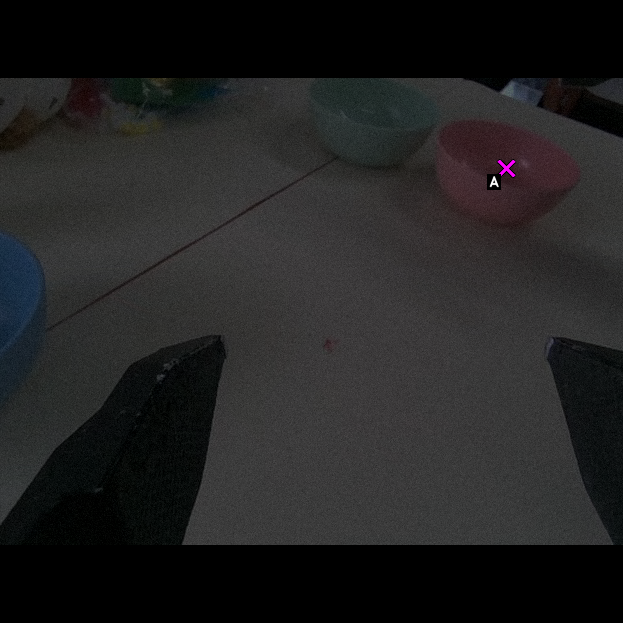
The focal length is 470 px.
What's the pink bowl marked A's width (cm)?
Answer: 11.1 centimeters.
